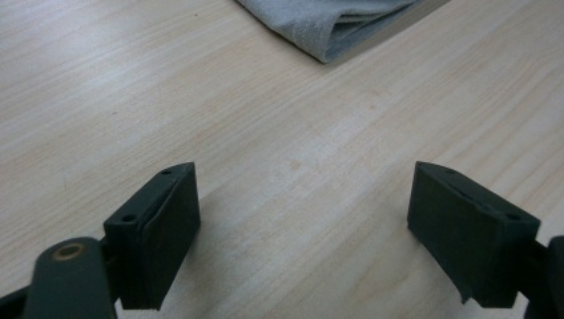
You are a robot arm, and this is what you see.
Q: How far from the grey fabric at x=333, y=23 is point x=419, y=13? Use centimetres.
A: 7.1 centimetres
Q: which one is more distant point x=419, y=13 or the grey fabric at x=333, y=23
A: Point x=419, y=13
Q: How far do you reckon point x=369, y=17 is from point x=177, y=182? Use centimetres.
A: 13.4 centimetres
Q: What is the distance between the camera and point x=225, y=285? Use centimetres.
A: 9.3 centimetres
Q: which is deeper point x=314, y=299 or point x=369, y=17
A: Point x=369, y=17
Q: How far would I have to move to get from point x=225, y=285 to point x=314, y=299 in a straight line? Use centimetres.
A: 2.9 centimetres
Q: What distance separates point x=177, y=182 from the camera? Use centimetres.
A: 7.6 centimetres
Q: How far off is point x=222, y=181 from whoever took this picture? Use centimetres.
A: 11.2 centimetres
